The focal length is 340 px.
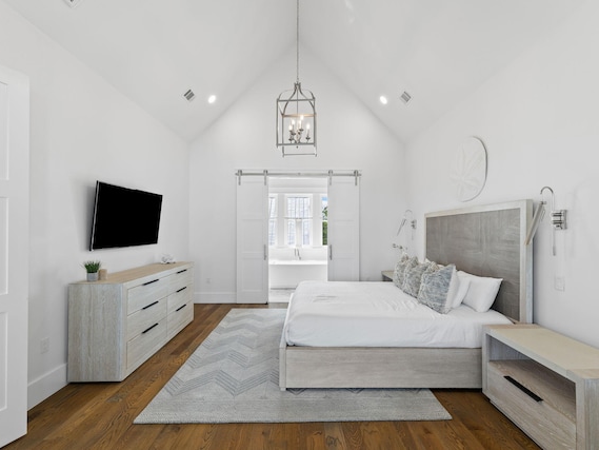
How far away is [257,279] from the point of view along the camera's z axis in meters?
5.87

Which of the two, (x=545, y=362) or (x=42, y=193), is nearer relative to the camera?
(x=545, y=362)

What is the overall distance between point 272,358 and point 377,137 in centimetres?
420

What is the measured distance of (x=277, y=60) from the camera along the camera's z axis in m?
5.90

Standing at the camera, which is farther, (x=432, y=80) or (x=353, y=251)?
(x=353, y=251)

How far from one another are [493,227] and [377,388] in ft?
5.89

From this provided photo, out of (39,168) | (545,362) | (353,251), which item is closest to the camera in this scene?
(545,362)

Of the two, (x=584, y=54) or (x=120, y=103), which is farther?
(x=120, y=103)

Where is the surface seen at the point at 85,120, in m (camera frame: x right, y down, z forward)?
(-1.95, -0.95, 3.10)

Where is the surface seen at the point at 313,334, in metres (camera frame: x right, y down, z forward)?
(0.11, 0.88, 2.69)

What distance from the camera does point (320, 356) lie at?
8.69ft

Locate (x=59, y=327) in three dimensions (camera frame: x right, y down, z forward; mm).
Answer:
(-1955, 833, 2767)

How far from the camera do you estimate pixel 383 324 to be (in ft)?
8.84

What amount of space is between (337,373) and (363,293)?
1.20m

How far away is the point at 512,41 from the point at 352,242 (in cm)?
372

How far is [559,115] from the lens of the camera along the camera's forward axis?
242 centimetres

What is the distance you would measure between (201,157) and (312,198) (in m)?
2.68

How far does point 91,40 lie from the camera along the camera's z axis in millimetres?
2900

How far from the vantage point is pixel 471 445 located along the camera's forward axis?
2.00 m

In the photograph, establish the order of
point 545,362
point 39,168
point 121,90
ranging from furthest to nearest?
1. point 121,90
2. point 39,168
3. point 545,362

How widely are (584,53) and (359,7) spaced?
94.4 inches

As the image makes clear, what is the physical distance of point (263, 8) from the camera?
430 cm

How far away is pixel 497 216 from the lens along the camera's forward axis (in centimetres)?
303
